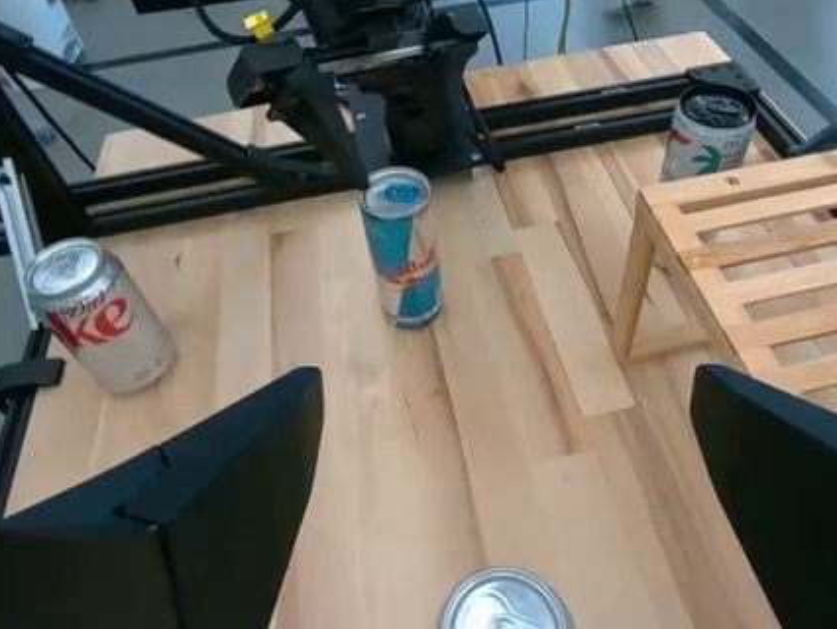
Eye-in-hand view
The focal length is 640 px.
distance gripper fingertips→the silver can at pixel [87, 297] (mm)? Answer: 424 millimeters
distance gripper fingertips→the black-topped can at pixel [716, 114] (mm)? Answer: 417 millimeters
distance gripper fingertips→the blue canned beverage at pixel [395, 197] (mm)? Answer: 354 millimeters
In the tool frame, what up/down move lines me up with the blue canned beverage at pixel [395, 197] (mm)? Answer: down: 49 millimeters
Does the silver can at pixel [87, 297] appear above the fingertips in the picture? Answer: yes
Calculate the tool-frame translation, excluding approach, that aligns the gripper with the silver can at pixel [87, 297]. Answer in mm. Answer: left: 266 millimeters, then down: 111 millimeters
